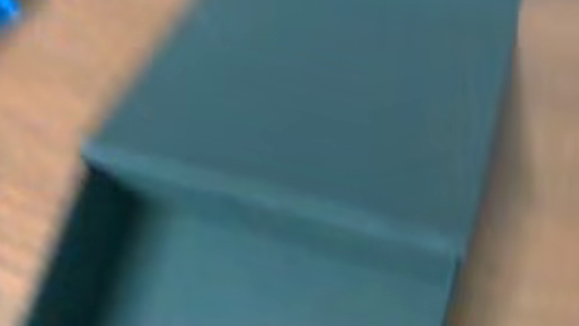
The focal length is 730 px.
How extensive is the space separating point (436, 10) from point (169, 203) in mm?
203

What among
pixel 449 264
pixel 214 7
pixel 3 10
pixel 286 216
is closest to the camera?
pixel 449 264

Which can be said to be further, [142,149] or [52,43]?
[52,43]

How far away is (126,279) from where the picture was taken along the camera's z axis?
0.437 metres

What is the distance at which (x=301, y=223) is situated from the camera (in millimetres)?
372

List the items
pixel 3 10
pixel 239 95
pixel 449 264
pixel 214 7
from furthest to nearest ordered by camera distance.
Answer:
pixel 3 10
pixel 214 7
pixel 239 95
pixel 449 264

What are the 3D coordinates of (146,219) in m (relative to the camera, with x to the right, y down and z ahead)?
(-0.083, 0.033, 0.444)

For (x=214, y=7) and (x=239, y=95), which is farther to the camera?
(x=214, y=7)

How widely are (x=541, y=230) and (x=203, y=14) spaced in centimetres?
24.1

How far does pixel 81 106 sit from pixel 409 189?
0.235 meters

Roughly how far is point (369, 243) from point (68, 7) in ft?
0.910

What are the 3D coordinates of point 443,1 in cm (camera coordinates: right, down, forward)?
(9.9, -10.3, 45.6)

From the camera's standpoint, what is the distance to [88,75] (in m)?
0.488

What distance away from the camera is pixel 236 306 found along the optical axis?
423 millimetres

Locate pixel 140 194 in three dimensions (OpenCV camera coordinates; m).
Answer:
(-0.085, 0.018, 0.434)

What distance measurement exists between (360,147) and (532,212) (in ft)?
0.381

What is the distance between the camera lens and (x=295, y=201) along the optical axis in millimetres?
353

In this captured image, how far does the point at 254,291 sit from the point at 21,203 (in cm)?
15.9

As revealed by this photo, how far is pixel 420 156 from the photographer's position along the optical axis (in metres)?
0.369

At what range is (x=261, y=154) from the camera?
37.3 centimetres

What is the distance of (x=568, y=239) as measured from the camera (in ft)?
1.320

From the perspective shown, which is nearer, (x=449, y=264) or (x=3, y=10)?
(x=449, y=264)

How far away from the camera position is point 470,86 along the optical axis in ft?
1.333
